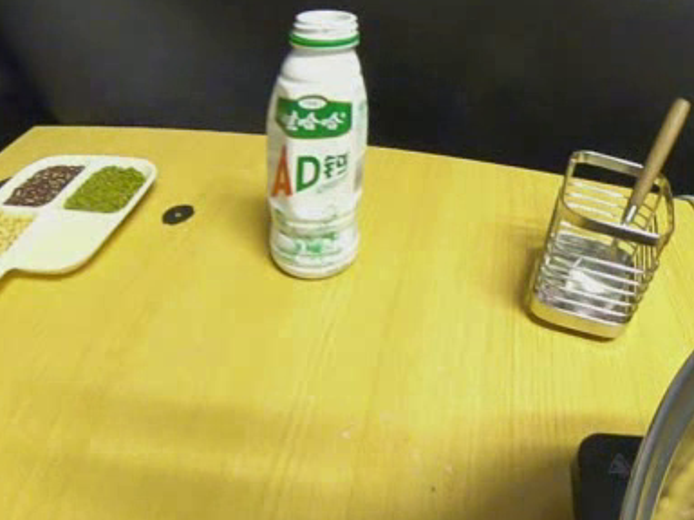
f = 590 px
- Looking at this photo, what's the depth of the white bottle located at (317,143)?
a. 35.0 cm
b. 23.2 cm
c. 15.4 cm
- a
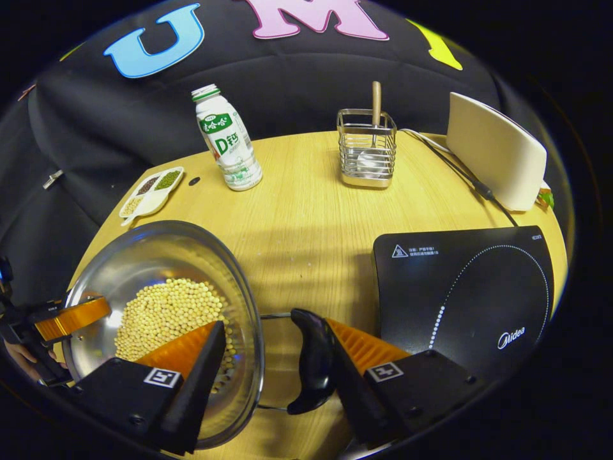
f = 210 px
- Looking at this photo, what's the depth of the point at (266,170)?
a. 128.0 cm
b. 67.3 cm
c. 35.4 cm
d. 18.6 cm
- c
